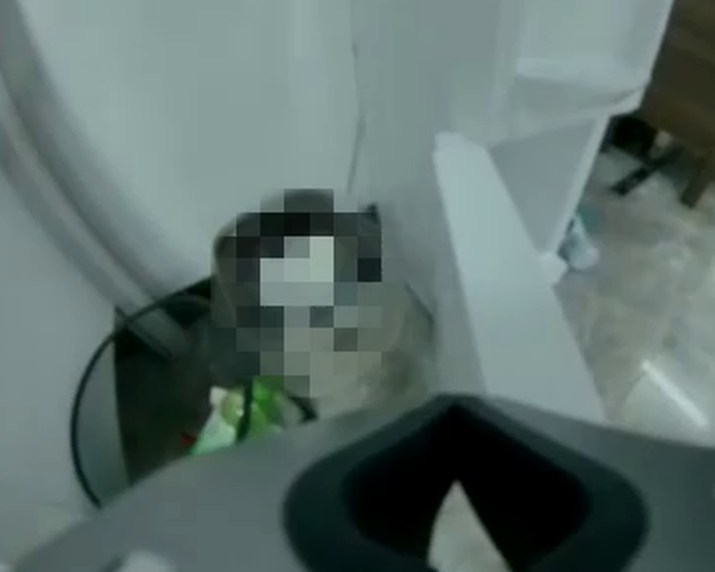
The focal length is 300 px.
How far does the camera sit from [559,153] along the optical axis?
36.9 centimetres

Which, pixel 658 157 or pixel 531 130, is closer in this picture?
pixel 531 130

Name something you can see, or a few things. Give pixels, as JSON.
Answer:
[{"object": "door", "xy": [501, 306]}]

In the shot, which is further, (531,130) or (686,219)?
(686,219)

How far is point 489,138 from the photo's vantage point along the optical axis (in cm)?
20.3

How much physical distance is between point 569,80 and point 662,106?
907 mm

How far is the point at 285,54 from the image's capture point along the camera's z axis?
40.8 cm

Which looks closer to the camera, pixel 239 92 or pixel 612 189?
pixel 239 92

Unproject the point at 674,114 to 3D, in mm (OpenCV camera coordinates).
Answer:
(932, -523, 480)

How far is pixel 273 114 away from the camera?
0.475 meters

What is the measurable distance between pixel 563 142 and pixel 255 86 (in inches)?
19.77

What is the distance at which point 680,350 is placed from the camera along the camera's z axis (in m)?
0.384

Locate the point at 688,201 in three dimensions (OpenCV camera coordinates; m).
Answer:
(1.054, -0.255, 0.561)

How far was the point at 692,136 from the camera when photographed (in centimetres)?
45.9

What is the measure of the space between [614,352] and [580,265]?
20.7 centimetres

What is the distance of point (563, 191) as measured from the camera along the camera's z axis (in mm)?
403

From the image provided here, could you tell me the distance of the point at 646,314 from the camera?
0.447 meters

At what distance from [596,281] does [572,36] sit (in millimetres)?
540
